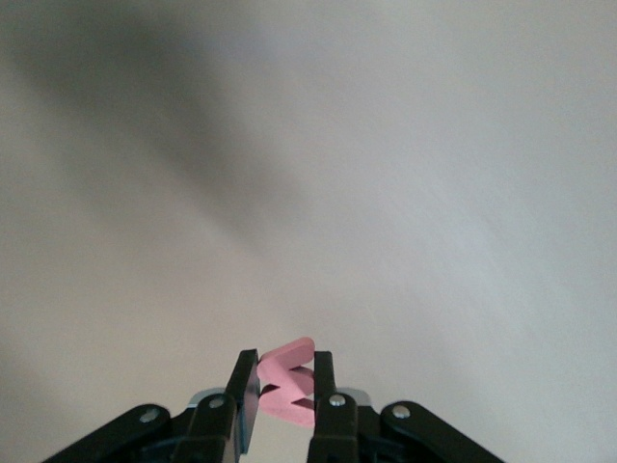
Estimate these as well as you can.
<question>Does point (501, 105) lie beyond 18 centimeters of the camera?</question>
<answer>Yep</answer>
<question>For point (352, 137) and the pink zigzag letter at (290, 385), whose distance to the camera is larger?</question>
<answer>Point (352, 137)</answer>
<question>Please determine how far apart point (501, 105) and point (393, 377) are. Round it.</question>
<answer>About 25 centimeters</answer>
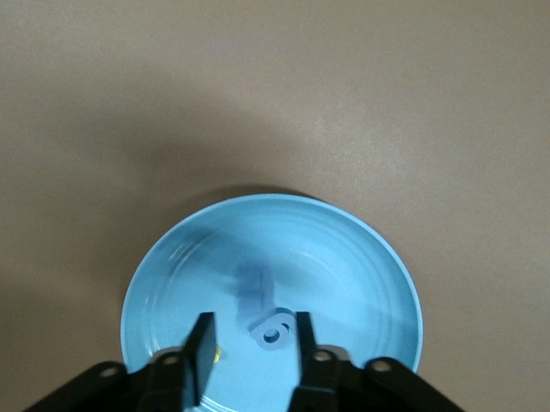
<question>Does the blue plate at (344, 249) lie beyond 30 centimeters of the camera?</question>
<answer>Nope</answer>
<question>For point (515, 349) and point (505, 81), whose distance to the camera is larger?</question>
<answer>Point (515, 349)</answer>
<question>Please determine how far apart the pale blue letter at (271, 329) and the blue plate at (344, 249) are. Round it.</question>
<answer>About 8 centimeters</answer>
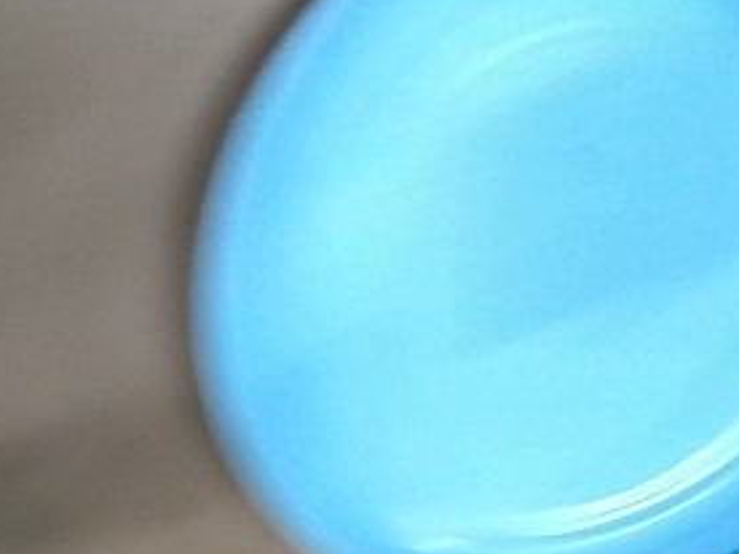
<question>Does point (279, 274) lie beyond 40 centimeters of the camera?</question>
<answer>Nope</answer>
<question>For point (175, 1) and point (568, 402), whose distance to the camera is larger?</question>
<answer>Point (568, 402)</answer>
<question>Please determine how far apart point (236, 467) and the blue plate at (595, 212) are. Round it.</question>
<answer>About 11 centimeters</answer>
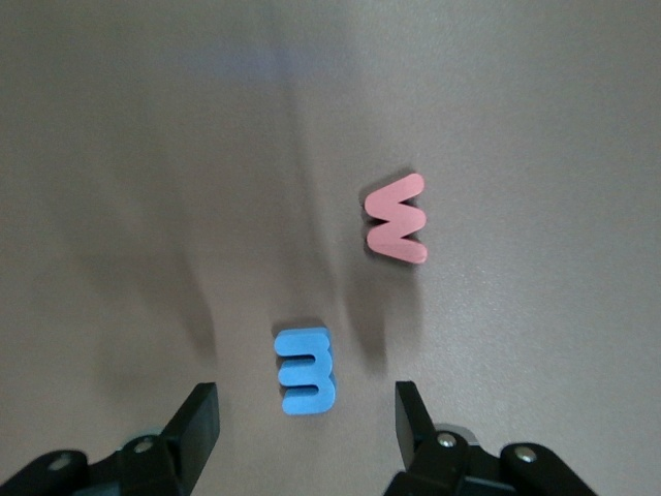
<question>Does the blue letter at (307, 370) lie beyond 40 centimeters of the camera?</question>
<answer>Nope</answer>
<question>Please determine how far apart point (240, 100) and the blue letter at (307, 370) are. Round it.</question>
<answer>About 12 centimeters</answer>
